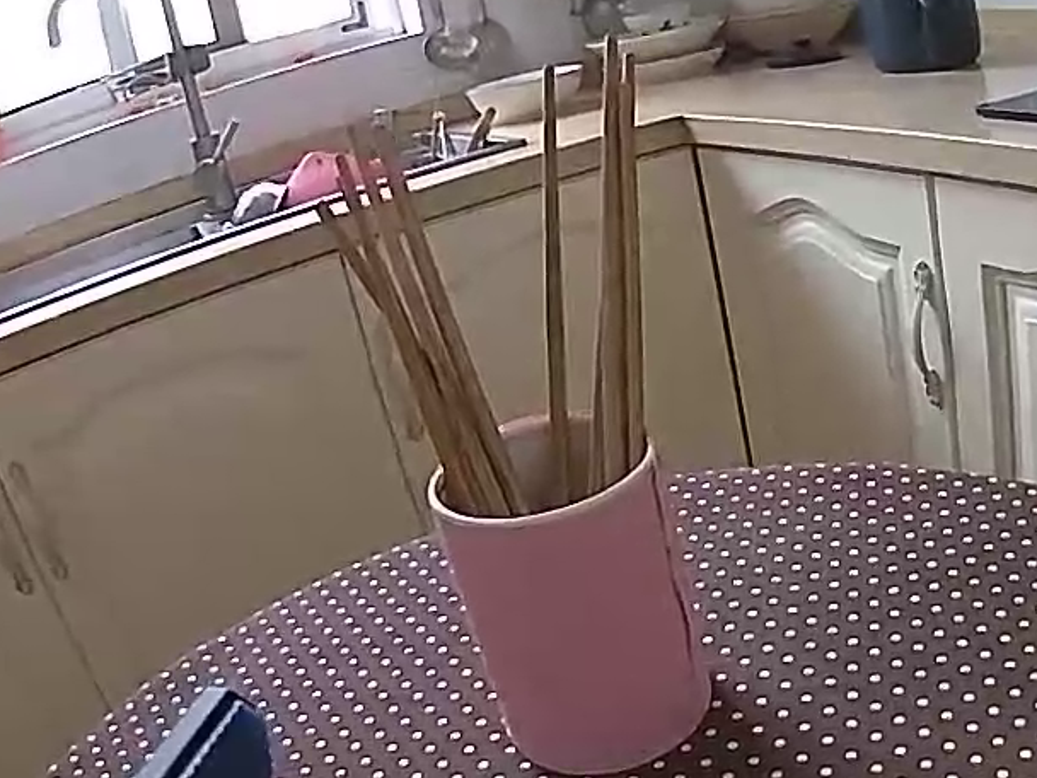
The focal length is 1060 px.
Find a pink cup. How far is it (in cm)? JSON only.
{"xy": [577, 598], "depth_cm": 34.5}
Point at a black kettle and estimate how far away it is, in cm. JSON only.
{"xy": [918, 4], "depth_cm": 120.0}
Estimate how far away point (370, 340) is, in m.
1.11
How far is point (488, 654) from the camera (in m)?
0.37
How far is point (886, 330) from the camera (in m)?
1.05
